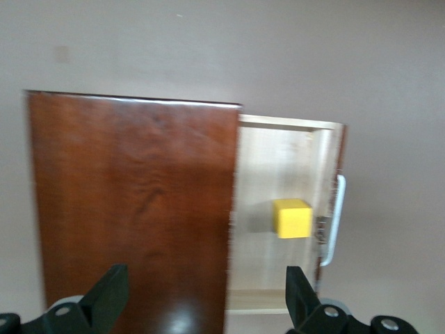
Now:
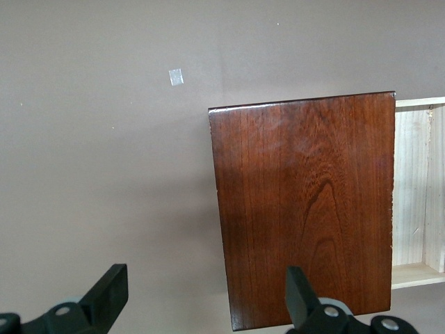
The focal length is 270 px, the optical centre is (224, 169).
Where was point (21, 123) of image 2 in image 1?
out of view
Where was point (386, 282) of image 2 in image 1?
[219, 307]
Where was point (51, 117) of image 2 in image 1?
out of view
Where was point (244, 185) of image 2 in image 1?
[63, 181]
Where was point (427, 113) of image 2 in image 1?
[306, 135]
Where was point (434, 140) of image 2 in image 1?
[309, 165]
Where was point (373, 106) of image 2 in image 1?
[214, 117]
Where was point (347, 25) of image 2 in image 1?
[255, 30]
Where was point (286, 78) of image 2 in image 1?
[184, 75]
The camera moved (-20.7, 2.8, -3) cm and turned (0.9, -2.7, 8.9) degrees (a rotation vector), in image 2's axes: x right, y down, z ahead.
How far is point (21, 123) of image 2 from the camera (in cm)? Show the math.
Match in image 1: out of view, so can't triangulate
Estimated depth ≈ 54.1 cm
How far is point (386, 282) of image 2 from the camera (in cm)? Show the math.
Match in image 1: (219, 307)
Lens distortion: small
With the camera's turn undone = (219, 307) rotated by (-0.9, 2.7, -8.9) degrees = (254, 311)
Parallax in x = 254 − 386 = -132 px
Pixels from centre = 254 − 224 = 30 px
Depth = (focal length × move right − pixels from centre × move ahead) ÷ parallax = (270 × (-20.7) − 30 × (-3)) ÷ (-132) = (-5589 − (-90)) ÷ (-132) = -5499 ÷ (-132) = 41.7 cm
